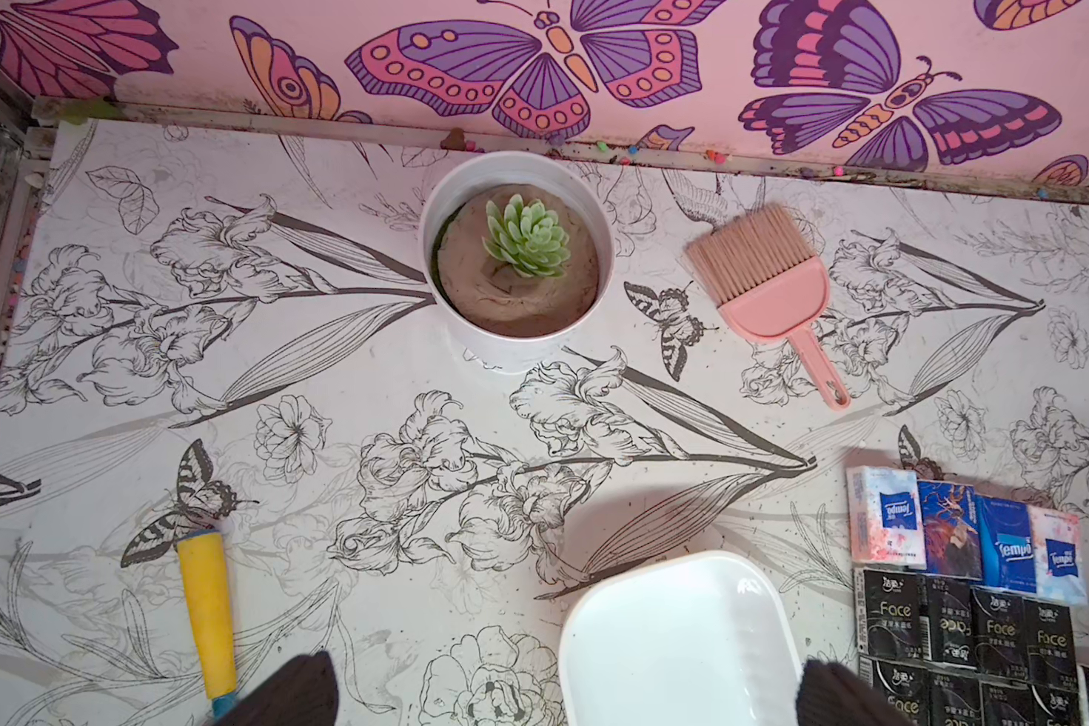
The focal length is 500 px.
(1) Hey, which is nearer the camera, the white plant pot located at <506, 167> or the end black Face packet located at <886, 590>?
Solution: white plant pot
